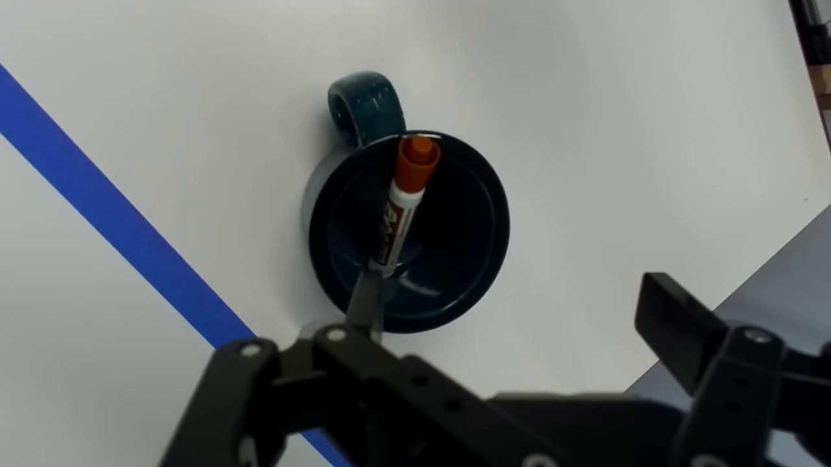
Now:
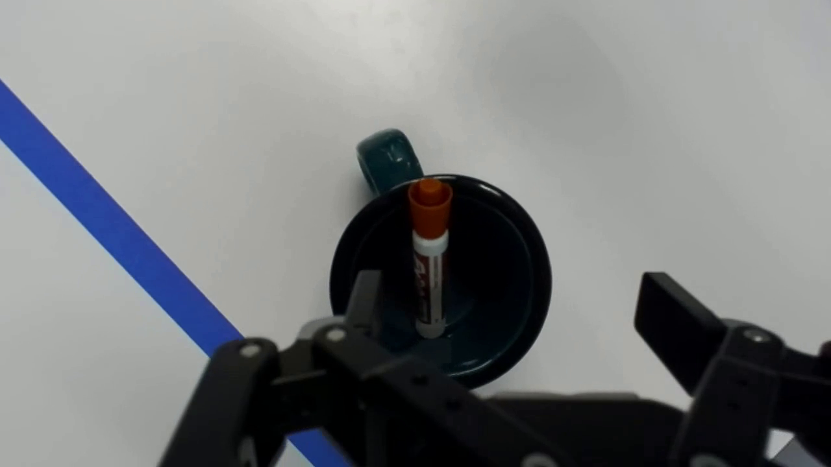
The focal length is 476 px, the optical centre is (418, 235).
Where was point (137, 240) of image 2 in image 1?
[70, 153]
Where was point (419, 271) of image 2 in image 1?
[390, 219]
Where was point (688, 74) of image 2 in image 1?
[634, 55]
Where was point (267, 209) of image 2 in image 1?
[224, 135]
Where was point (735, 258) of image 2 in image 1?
[640, 224]
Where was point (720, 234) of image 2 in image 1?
[633, 202]
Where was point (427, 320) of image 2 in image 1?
[384, 262]
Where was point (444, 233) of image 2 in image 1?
[422, 189]
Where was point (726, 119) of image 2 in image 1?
[656, 101]
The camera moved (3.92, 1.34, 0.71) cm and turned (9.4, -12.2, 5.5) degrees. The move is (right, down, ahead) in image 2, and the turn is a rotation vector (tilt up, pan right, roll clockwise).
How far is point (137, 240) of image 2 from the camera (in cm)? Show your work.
Match in image 1: (70, 153)
Lens distortion: small
Without the rotation = (70, 153) rotated by (-9.4, 12.2, -5.5) degrees = (207, 262)
Disparity in x = 207 - 137 = 70 px
Pixels from centre = 207 - 418 = -211 px
Depth = (focal length × move right - pixels from centre × move ahead) / disparity = (476 × 3.92 - (-211) × 0.71) / 70 = (1865.92 - (-149.81)) / 70 = 2015.73 / 70 = 28.8 cm
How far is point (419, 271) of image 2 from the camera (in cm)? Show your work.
Match in image 1: (390, 219)
Lens distortion: small
Without the rotation = (390, 219) rotated by (-9.4, 12.2, -5.5) degrees = (495, 296)
Disparity in x = 495 - 419 = 76 px
Pixels from centre = 495 - 418 = 77 px
Depth = (focal length × move right - pixels from centre × move ahead) / disparity = (476 × 3.92 - 77 × 0.71) / 76 = (1865.92 - 54.67) / 76 = 1811.25 / 76 = 23.8 cm
